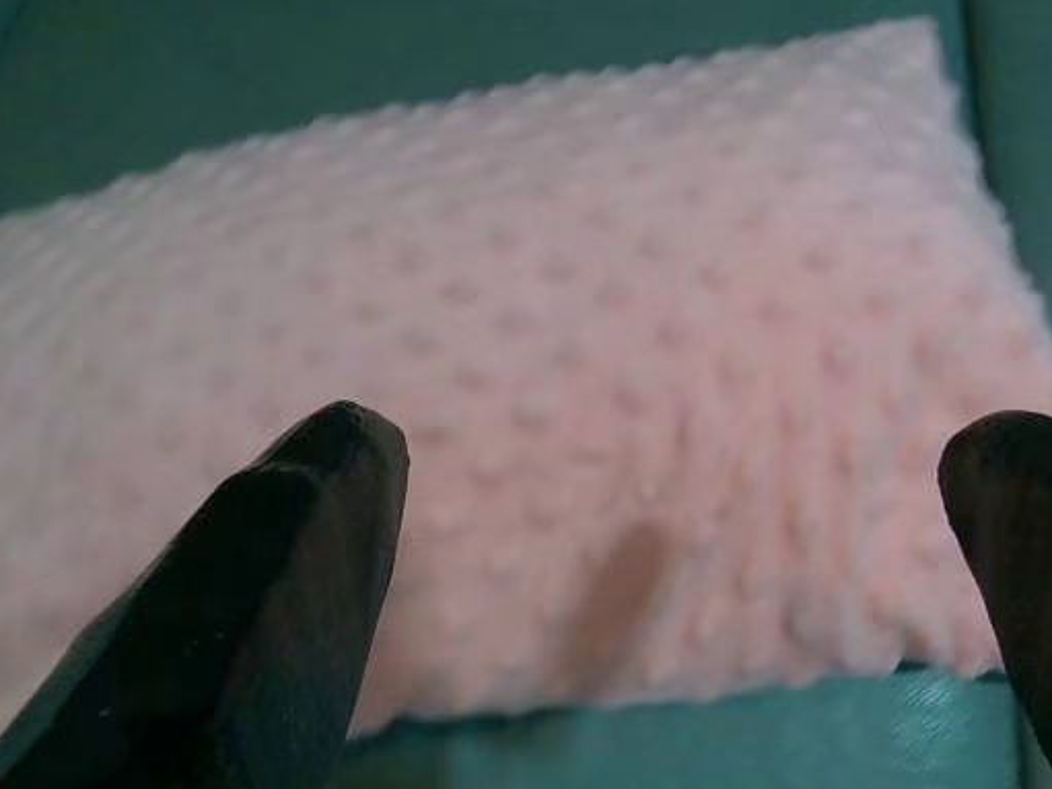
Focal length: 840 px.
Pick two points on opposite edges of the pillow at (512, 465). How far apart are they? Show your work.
Real size ≈ 18.9 cm
Edges: (478, 96), (535, 705)
Apparent size = √((535 - 478)² + (705 - 96)²) = 612 px
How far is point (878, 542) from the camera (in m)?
0.201
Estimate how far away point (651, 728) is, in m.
0.260
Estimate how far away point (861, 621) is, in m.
0.204
